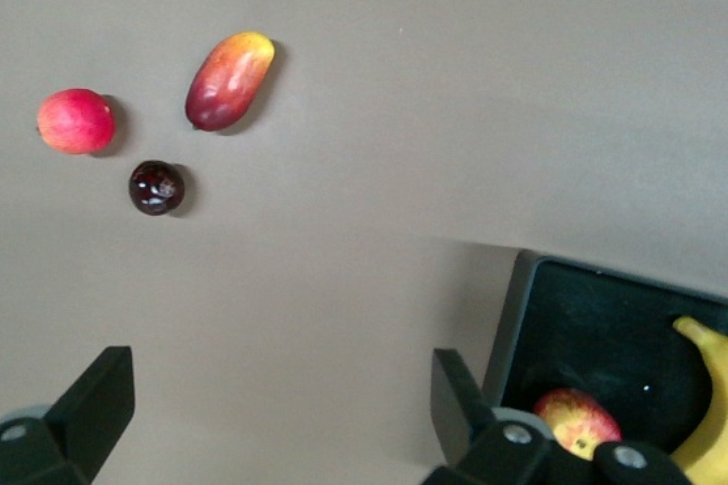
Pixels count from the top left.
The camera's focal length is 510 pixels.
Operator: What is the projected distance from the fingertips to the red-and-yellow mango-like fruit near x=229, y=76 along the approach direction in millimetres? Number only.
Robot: 371
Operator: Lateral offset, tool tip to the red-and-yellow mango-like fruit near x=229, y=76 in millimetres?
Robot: left 78
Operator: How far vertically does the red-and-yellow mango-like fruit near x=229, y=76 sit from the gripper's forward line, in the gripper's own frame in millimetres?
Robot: up 140
